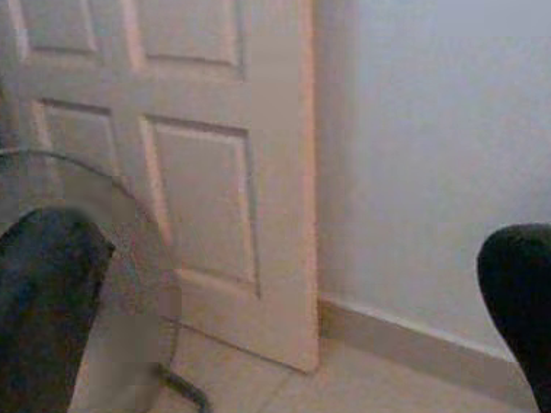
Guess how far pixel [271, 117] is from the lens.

Somewhere near 88.2 cm.

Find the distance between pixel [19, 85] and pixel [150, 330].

roughly 58.3 cm

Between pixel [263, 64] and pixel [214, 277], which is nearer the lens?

It's pixel [263, 64].

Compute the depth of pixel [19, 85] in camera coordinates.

Pixel [19, 85] sits about 113.9 cm away.

